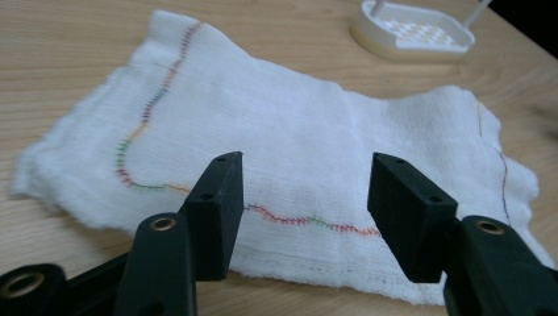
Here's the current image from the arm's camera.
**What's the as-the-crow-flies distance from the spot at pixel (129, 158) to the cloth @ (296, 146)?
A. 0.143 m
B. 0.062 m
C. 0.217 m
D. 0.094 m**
D

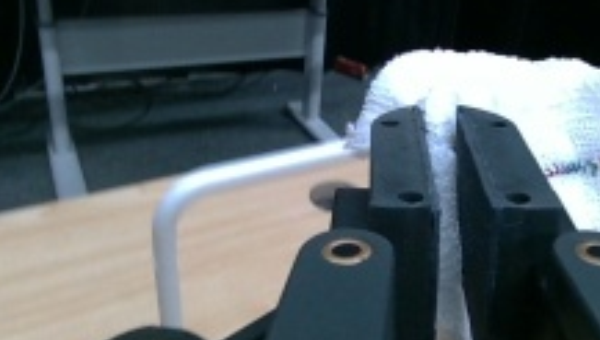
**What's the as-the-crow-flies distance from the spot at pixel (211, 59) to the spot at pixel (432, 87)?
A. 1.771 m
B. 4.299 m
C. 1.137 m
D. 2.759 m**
A

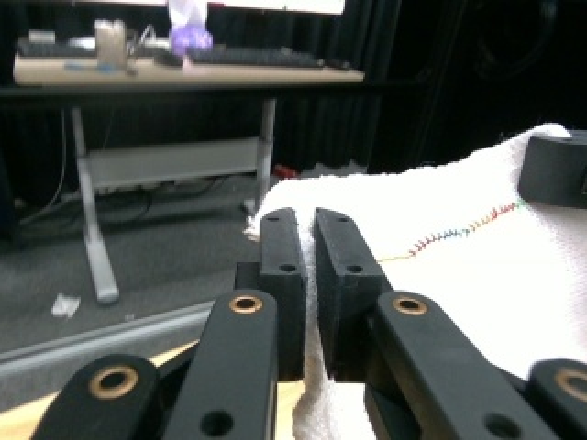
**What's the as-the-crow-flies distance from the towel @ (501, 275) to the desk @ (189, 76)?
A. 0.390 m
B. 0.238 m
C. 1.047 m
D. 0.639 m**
C

